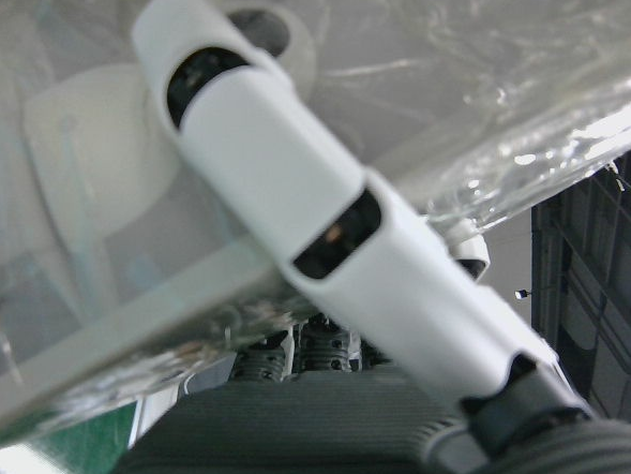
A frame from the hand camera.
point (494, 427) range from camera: 7.3 centimetres
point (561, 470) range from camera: 6.4 centimetres
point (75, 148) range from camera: 11.7 centimetres
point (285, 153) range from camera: 7.9 centimetres
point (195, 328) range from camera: 12.0 centimetres
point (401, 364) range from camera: 8.0 centimetres
